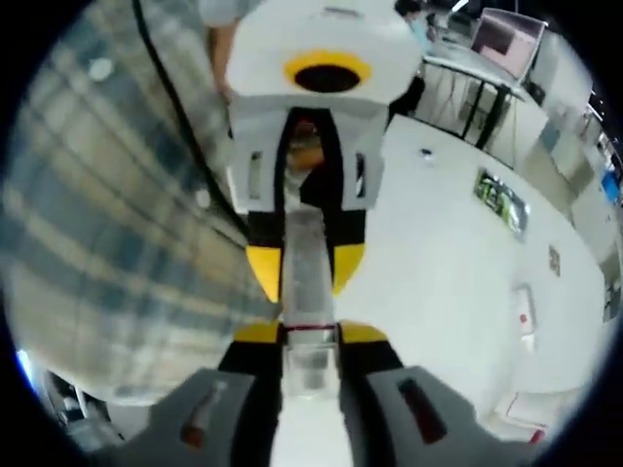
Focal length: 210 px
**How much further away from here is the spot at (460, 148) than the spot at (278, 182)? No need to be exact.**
That's about 9 inches.

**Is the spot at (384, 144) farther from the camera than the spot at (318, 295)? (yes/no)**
Yes.

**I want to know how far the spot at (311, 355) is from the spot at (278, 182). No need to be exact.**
Close to 4 inches.

